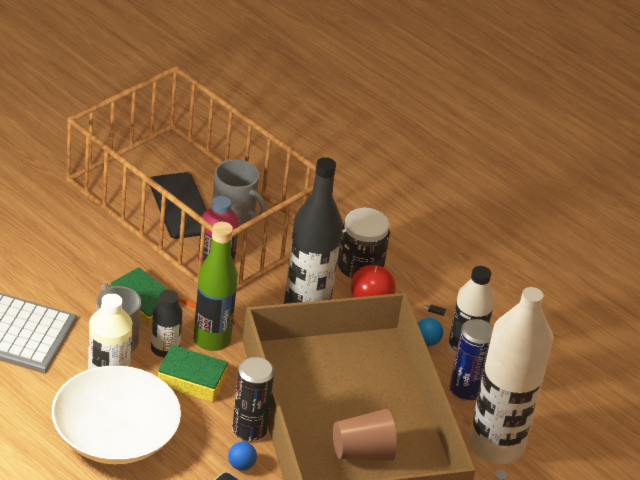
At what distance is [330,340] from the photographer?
3072 millimetres

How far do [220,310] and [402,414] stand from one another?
12.72 inches

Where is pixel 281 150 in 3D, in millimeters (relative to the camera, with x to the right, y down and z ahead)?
(-69, -159, 3428)

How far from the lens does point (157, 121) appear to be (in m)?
3.453

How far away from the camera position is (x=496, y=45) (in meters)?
3.742

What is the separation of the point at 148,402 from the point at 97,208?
47.8 centimetres

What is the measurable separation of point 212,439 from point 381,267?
1.423 ft

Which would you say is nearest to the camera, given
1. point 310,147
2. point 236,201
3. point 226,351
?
point 226,351

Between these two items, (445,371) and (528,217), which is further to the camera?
(528,217)

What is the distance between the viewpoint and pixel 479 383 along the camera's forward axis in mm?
2981

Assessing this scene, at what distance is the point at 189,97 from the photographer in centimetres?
351.6

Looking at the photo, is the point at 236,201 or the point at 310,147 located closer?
the point at 236,201

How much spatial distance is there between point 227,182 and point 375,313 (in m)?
0.393

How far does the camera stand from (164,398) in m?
2.888

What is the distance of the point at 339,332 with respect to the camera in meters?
3.085

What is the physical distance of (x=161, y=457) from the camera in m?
2.852

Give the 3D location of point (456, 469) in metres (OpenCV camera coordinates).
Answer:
(0.203, 0.342, 2.866)
